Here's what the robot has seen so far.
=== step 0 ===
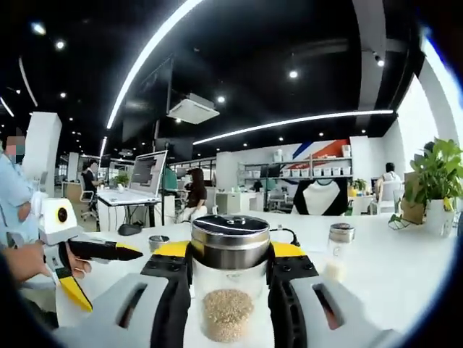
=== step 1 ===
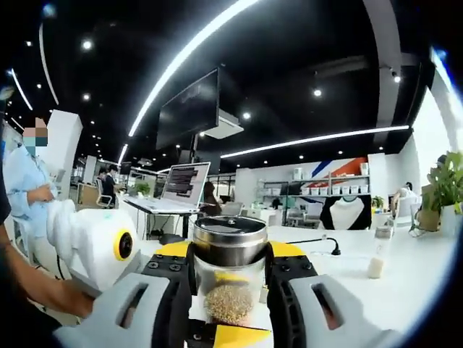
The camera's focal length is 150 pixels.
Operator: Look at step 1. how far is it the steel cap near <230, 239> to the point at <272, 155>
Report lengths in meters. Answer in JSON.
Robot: {"estimate_m": 5.80}
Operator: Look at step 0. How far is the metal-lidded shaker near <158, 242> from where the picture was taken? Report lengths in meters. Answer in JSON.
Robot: {"estimate_m": 0.24}
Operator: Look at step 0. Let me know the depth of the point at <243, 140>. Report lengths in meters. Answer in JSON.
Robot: {"estimate_m": 5.86}
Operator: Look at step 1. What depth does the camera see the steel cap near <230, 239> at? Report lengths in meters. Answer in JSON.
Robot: {"estimate_m": 0.08}
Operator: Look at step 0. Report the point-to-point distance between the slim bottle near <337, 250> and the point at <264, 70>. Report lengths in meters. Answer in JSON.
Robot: {"estimate_m": 2.94}
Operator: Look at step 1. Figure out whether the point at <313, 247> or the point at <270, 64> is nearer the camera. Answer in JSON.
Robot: {"estimate": "point at <313, 247>"}
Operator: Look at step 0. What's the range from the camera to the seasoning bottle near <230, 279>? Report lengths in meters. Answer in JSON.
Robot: {"estimate_m": 0.08}
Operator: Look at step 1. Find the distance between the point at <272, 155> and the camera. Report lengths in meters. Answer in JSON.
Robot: {"estimate_m": 5.61}
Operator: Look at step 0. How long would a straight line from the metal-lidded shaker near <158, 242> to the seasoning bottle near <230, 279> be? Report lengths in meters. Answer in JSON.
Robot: {"estimate_m": 0.22}
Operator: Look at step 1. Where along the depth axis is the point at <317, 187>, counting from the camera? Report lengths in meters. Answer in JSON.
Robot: {"estimate_m": 4.50}
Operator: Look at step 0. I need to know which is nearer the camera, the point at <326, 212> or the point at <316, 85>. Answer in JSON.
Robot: {"estimate": "point at <326, 212>"}
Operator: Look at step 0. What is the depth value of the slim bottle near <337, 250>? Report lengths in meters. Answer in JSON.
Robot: {"estimate_m": 0.19}
